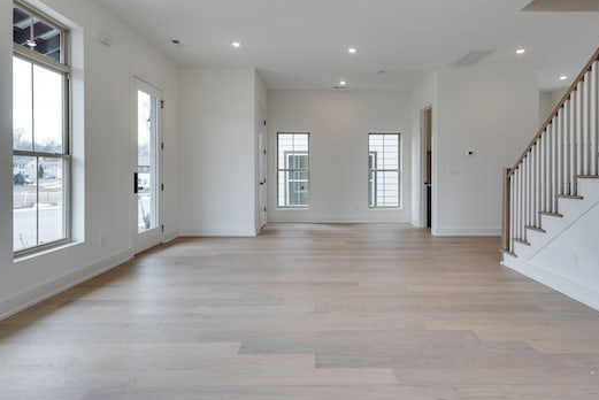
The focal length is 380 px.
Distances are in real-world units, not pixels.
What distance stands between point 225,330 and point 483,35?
16.6ft

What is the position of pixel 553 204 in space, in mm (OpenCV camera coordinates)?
(2543, 39, 3686)

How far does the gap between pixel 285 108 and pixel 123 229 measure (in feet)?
16.4

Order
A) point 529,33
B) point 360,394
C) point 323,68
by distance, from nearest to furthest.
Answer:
1. point 360,394
2. point 529,33
3. point 323,68

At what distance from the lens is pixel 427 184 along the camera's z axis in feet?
26.0

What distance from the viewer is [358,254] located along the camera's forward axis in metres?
5.20

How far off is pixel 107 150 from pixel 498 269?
4711mm

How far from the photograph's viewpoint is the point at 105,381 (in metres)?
1.98

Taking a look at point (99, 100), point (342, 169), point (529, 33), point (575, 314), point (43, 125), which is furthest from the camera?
point (342, 169)

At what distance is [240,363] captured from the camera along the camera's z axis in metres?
2.13

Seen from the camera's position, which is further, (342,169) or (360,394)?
(342,169)

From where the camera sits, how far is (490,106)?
266 inches

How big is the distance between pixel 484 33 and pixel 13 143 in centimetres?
552

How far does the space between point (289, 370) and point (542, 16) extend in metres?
5.10

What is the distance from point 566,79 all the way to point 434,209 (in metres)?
4.10

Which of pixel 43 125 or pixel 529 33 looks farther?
pixel 529 33

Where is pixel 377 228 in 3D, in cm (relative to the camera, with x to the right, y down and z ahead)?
(166, 59, 791)

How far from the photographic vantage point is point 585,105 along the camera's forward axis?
10.6 ft

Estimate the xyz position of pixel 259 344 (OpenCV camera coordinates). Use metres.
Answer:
(-0.25, 0.90, 2.38)

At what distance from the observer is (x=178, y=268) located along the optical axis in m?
4.46

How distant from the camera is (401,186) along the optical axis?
884cm

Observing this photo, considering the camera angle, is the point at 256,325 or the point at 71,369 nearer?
the point at 71,369

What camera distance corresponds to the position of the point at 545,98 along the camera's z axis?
890 cm
